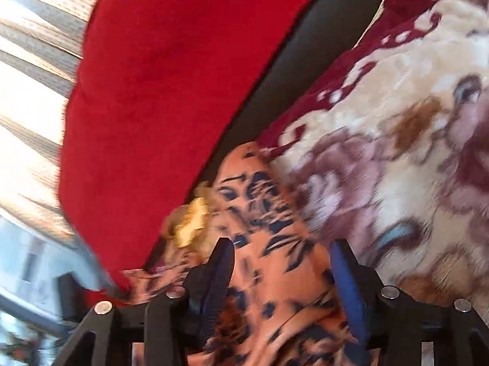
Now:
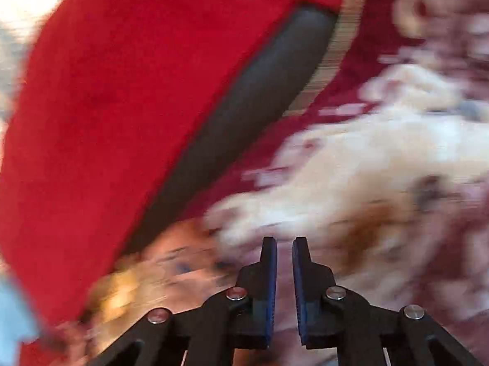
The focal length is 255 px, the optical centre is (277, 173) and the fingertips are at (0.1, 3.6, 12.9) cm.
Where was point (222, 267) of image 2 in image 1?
[290, 176]
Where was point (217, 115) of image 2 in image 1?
[286, 52]
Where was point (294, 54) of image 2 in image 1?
out of view
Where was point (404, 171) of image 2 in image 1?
[448, 74]
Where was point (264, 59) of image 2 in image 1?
[325, 3]
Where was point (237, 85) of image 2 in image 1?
[301, 25]
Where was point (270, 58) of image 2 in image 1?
[329, 2]
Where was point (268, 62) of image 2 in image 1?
[328, 5]
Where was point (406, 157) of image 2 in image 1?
[450, 64]
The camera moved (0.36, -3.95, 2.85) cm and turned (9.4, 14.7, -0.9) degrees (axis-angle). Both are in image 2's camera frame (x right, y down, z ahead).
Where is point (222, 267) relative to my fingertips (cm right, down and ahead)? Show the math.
In image 1: (290, 176)
Lens distortion: too large to triangulate
Estimated depth ≈ 19.4 cm
Right of the camera ≈ -4.5 cm
Down from the camera ≈ 7.6 cm
From the fingertips = (right, down, depth) - fingertips = (-4.5, 7.6, 19.4) - (0.1, 3.6, 12.9) = (-4.6, 4.0, 6.5) cm
Between the fingers? no
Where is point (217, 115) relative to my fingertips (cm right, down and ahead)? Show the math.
In image 1: (286, 52)
Lens distortion: too large to triangulate
Estimated depth ≈ 33.9 cm
Right of the camera ≈ -8.4 cm
Down from the camera ≈ -8.0 cm
From the fingertips = (right, down, depth) - fingertips = (-8.4, -8.0, 33.9) - (0.1, 3.6, 12.9) = (-8.5, -11.6, 21.0) cm
Between the fingers? no
